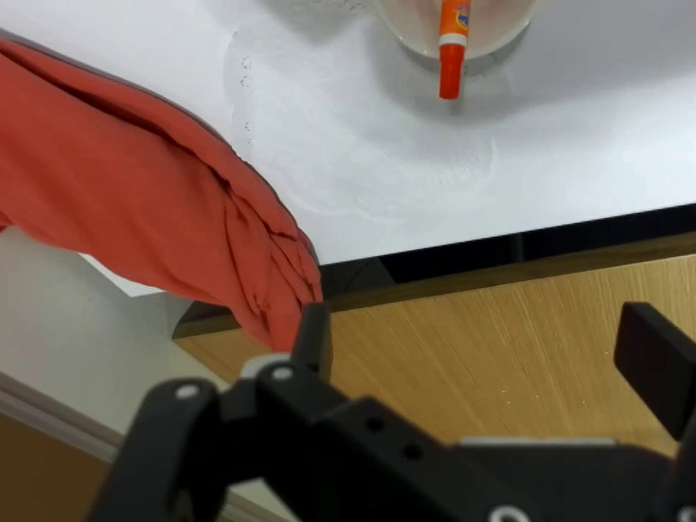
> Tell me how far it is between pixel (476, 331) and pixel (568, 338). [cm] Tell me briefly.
Estimated: 11.1 cm.
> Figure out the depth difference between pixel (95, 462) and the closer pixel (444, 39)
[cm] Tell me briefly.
Pixel (95, 462) is farther by 39.7 cm.
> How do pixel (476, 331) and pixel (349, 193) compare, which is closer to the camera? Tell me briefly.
That would be pixel (349, 193).
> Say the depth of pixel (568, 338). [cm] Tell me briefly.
Looks like 64.5 cm.
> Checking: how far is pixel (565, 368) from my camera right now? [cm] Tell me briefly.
69.7 cm, roughly.
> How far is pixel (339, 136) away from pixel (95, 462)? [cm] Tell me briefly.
Straight line: 52.8 cm.
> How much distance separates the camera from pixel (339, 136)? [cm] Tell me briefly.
47.3 cm or so.
